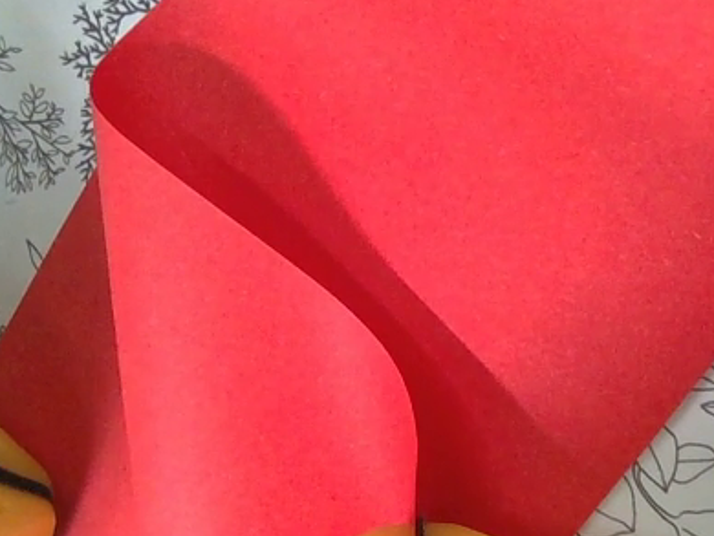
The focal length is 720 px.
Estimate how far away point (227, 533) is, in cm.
10.2
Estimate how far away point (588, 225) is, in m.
0.09
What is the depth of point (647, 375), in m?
0.09
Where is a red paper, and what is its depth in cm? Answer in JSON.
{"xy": [475, 134], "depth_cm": 9.4}
